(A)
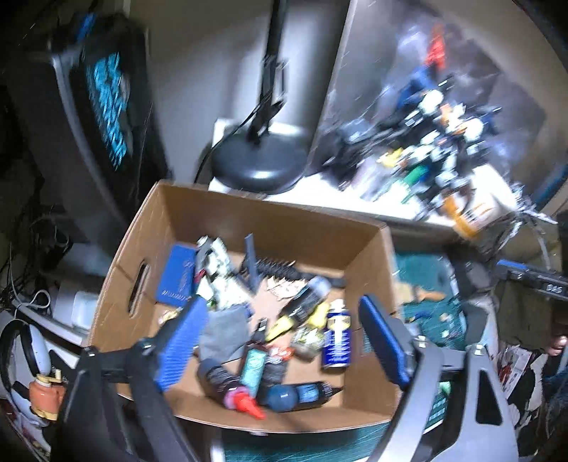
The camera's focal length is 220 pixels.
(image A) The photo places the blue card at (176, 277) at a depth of 34.1 cm.
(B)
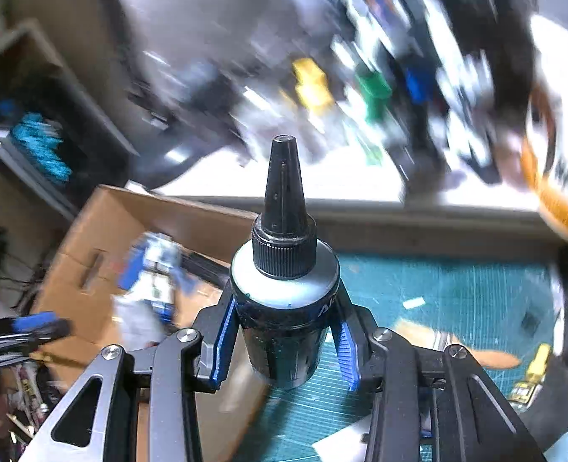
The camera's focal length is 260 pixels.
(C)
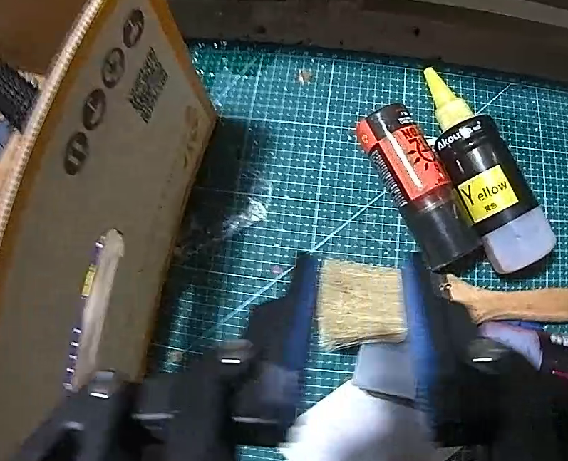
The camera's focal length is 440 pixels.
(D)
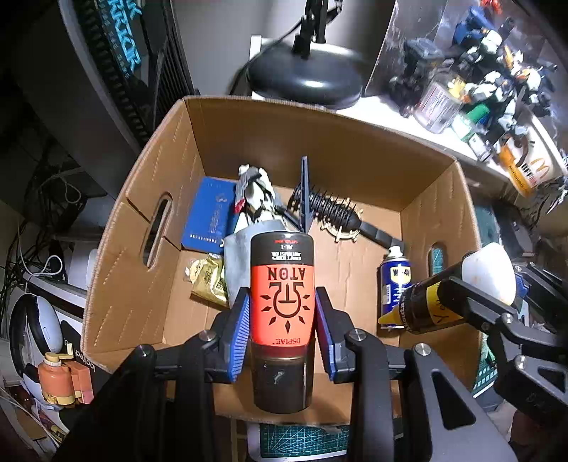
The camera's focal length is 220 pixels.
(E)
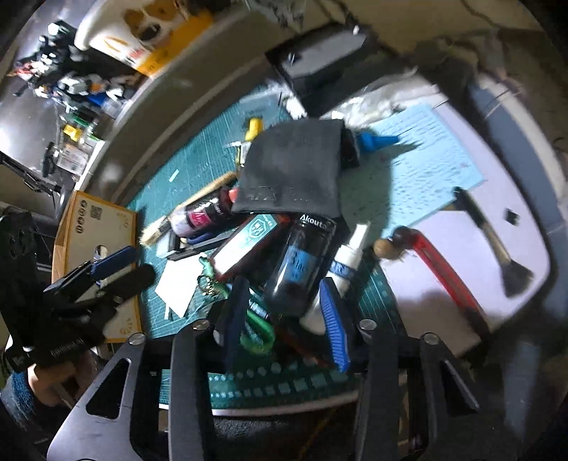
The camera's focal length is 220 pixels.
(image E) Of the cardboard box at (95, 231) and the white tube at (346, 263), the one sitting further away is the cardboard box.
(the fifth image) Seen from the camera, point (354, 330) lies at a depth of 7.4 cm.
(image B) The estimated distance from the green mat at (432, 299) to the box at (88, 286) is 55.5 cm.
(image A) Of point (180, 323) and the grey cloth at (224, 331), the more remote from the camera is the grey cloth at (224, 331).
